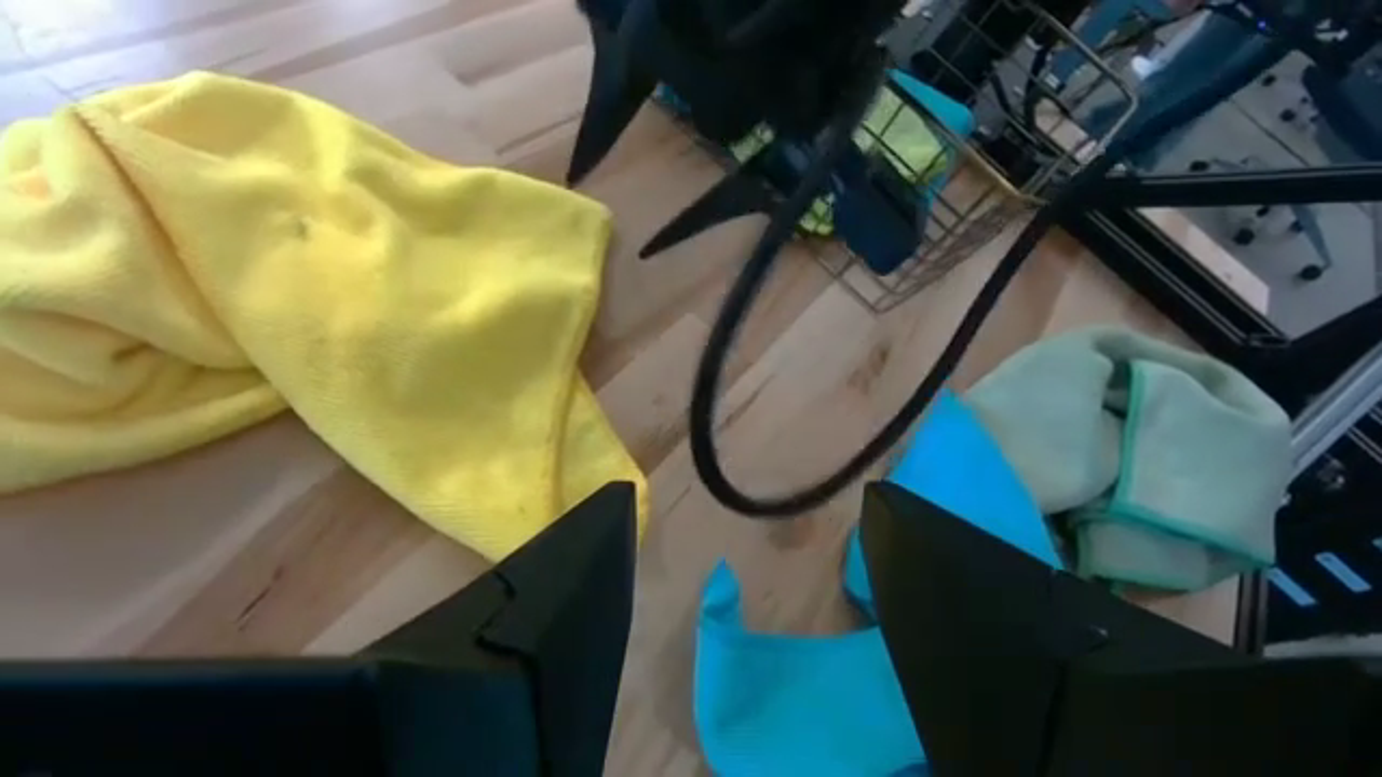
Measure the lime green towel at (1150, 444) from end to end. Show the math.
Real size ≈ 15.1 cm
Endpoints: (1077, 333), (1235, 573)
Size in the image = sqrt((1235 - 1077)^2 + (573 - 333)^2) = 287 px
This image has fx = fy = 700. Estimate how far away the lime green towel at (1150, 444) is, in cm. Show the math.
Distance from the camera = focal length * real size / size in the image = 700 * 15.1 / 287 = 36.8 cm
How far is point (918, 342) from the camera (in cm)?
42.6
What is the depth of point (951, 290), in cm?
46.5
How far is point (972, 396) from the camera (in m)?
0.375
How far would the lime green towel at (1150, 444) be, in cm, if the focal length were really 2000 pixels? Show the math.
Distance from the camera = focal length * real size / size in the image = 2000 * 15.1 / 287 = 105.2 cm
